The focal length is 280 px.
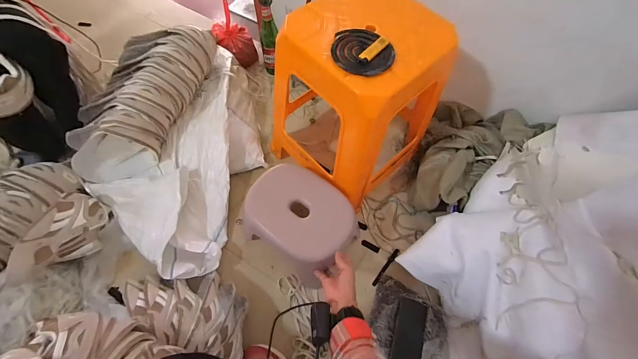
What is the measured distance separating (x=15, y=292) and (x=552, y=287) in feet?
4.090

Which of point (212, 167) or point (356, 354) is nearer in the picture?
point (356, 354)

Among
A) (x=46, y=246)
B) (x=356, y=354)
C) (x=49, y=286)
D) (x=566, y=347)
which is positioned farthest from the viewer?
(x=49, y=286)

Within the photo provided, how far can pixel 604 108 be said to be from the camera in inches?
26.22

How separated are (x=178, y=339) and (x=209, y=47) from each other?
0.848 metres

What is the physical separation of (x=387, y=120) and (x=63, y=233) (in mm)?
828

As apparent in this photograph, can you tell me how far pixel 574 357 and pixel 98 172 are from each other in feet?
4.265

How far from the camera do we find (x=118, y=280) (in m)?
0.798

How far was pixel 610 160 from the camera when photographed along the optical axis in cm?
61.2

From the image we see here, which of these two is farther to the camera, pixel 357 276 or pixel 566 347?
pixel 357 276

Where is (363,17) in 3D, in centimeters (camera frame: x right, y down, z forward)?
(9.4, -34.3, 60.3)

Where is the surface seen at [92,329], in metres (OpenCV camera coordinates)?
(-0.411, 0.272, 0.515)

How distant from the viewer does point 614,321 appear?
1.710 feet

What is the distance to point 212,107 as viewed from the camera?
92.4 cm

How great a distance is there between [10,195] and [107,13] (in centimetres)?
101.0

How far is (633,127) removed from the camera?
0.616 meters

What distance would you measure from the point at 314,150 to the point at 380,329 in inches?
24.35

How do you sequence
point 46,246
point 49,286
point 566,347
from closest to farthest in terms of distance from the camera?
point 566,347 < point 46,246 < point 49,286

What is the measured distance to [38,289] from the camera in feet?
2.415

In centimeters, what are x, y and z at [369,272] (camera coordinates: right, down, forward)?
(15.0, 27.2, 83.7)

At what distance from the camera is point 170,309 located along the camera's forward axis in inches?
26.13

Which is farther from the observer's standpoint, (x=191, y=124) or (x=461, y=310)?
(x=191, y=124)

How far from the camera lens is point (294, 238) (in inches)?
27.77
